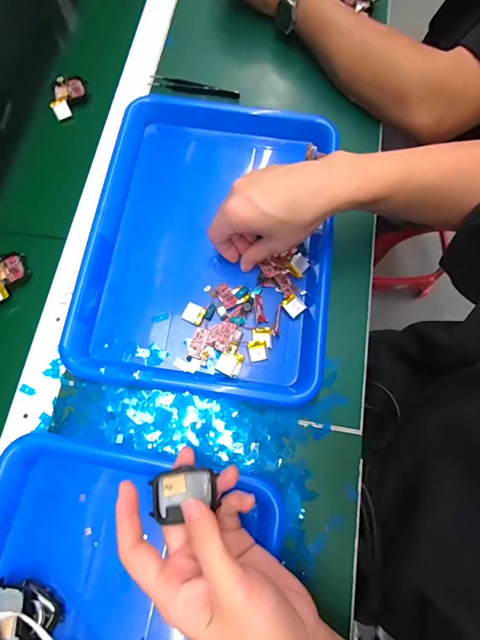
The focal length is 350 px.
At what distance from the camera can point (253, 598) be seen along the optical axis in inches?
7.99

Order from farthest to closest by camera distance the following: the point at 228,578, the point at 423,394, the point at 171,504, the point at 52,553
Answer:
the point at 423,394 > the point at 52,553 > the point at 171,504 > the point at 228,578

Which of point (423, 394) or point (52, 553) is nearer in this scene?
point (52, 553)

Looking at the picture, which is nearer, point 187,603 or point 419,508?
point 187,603

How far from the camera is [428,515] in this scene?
12.12 inches

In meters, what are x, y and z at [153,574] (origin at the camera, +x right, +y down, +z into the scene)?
(-0.055, 0.161, 0.224)

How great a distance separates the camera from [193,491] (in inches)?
10.08

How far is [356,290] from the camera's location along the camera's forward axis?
0.393m

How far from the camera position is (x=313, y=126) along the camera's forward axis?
16.28 inches

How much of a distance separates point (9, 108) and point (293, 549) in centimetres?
122.1

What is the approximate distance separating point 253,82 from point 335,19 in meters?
0.122

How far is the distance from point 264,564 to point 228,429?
11.8 centimetres

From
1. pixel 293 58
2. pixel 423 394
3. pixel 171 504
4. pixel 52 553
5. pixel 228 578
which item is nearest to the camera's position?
pixel 228 578

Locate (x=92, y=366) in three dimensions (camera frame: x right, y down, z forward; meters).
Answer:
(-0.140, 0.044, 0.336)

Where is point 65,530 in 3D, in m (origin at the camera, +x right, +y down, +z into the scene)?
(-0.153, 0.185, 0.312)

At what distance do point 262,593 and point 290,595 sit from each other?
0.039 m

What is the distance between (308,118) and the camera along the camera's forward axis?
1.347ft

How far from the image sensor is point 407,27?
121.8 cm

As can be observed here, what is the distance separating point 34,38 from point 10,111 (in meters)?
0.192

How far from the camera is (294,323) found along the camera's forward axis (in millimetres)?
372

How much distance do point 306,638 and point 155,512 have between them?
120mm

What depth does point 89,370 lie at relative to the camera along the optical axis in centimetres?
33.1

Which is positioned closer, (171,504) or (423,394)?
(171,504)
